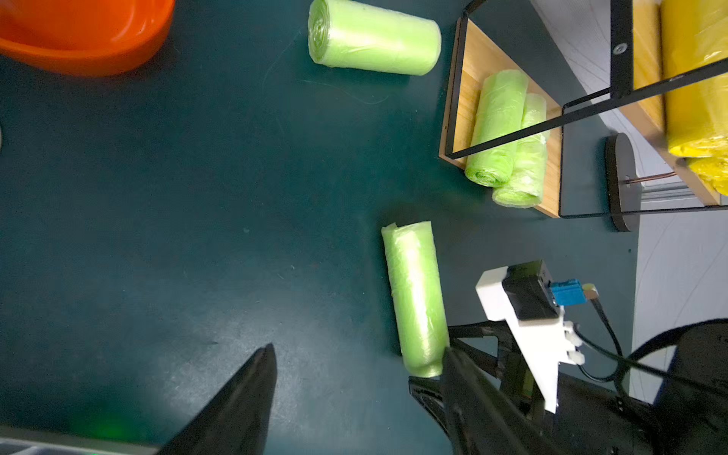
The light green roll has a width of 5 centimeters.
From the viewpoint of this photo, the light green roll is 23 centimeters away.
